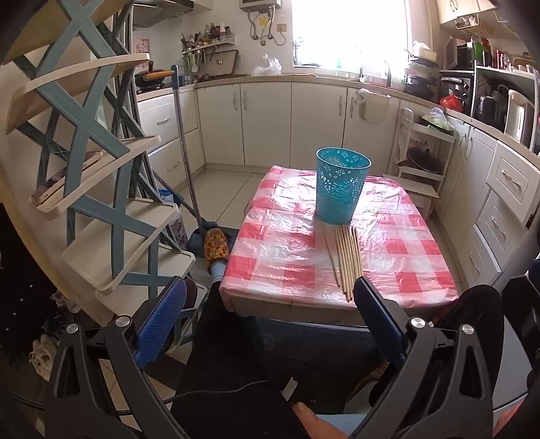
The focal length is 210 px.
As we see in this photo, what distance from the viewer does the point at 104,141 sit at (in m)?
0.215

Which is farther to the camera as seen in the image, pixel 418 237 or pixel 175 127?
pixel 175 127

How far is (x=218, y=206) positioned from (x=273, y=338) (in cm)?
93.4

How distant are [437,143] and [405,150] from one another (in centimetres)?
37.8

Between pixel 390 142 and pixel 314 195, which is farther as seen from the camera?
pixel 390 142

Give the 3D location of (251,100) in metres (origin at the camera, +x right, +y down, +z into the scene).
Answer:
(-0.119, -0.854, 1.311)

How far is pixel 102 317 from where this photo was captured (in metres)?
0.475

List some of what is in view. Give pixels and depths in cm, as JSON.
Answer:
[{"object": "mop handle", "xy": [186, 162], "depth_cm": 67.6}, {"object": "small table", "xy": [287, 236], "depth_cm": 46.5}, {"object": "upright teal perforated cup", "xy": [341, 186], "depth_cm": 42.7}]

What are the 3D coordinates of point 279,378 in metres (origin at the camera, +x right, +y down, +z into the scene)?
(0.036, 0.519, 0.533)

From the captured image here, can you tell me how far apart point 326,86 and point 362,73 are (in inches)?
24.94

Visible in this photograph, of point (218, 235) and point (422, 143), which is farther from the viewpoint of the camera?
point (422, 143)

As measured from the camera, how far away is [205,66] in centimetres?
150.9

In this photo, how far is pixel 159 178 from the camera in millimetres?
767

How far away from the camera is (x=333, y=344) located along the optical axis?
0.626 m

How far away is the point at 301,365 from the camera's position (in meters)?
0.571

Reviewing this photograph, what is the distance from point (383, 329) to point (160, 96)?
1.455 m

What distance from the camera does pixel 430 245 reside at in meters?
0.415

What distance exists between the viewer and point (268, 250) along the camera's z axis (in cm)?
43.0
